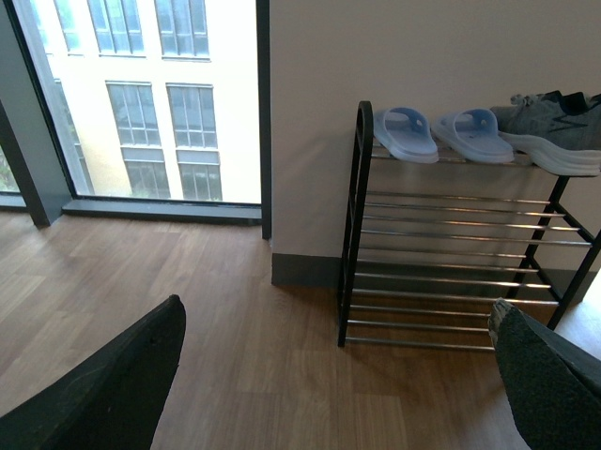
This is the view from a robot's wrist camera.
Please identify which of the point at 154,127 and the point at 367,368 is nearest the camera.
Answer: point at 367,368
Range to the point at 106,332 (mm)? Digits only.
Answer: 889
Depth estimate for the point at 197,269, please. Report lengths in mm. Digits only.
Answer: 1104
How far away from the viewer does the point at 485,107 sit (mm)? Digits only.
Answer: 770
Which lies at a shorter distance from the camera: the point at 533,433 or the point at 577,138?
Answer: point at 533,433
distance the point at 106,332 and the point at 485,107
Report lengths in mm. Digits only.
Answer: 990
